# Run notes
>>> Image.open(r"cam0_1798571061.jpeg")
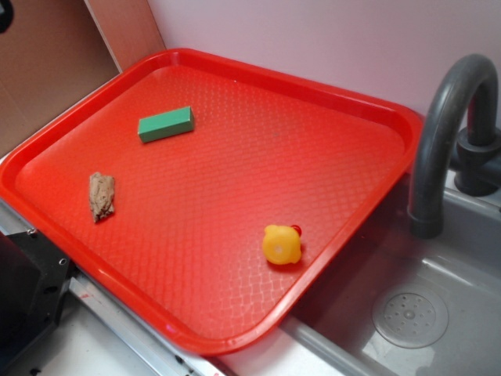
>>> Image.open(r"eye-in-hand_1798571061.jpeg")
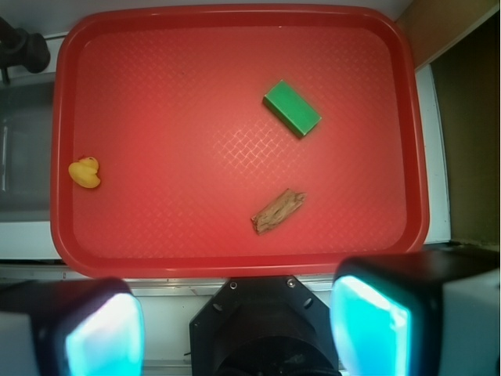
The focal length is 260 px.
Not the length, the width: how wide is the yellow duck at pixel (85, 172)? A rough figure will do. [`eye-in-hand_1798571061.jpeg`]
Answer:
Around 3 cm.
